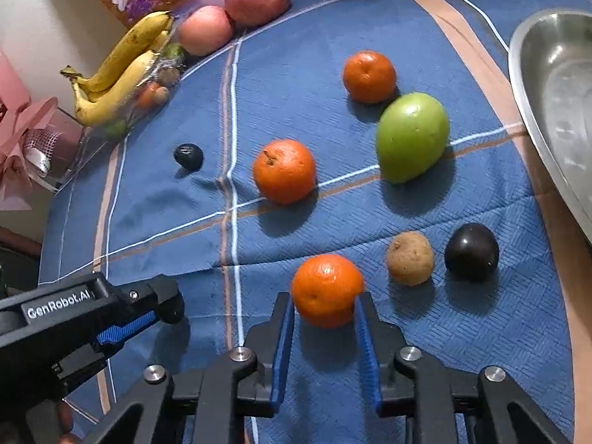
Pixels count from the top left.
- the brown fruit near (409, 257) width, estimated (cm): 2
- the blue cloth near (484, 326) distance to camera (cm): 12
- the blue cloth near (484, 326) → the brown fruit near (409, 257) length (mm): 55
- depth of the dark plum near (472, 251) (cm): 12
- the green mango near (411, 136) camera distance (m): 0.13
